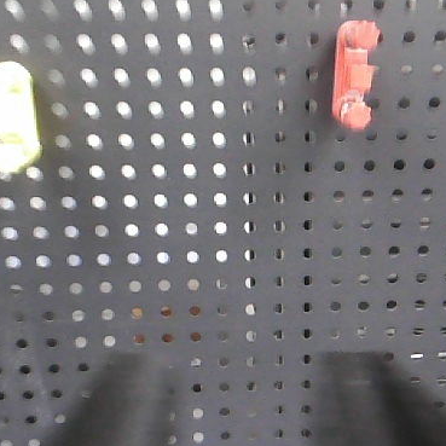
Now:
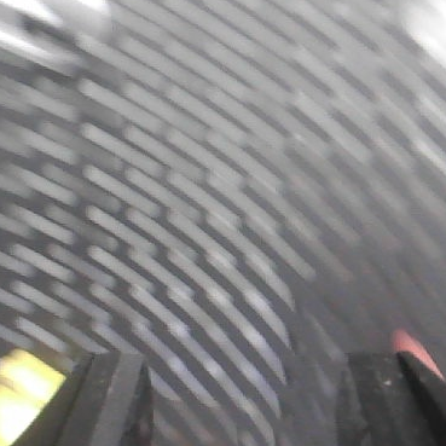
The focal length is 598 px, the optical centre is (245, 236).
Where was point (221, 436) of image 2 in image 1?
[176, 112]
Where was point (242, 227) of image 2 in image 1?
out of view
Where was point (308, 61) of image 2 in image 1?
out of view
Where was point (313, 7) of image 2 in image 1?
out of view
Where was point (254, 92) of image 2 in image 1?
out of view
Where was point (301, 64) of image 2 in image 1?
out of view
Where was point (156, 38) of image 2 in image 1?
out of view
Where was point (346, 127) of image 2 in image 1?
out of view
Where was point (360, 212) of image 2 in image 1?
out of view
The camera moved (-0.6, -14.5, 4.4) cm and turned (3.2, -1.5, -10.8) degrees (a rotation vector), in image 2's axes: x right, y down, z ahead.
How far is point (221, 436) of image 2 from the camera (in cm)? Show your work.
Match in image 1: (176, 112)
Lens distortion: small
Corrected for the turn = (176, 112) rotated by (-3.2, 1.5, 10.8) degrees = (213, 137)
Parallax in y = 137 - 436 = -299 px
Pixels from centre = 137 - 236 = -99 px
Depth = (focal length * move down - pixels from centre * move ahead) / parallax = (598 * (-14.5) - (-99) * 4.4) / (-299) = (-8671 - (-435.6)) / (-299) = -8235.4 / (-299) = 27.5 cm
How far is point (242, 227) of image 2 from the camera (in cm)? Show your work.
Match in image 1: out of view, so can't triangulate
Depth by eye ~ 25.2 cm
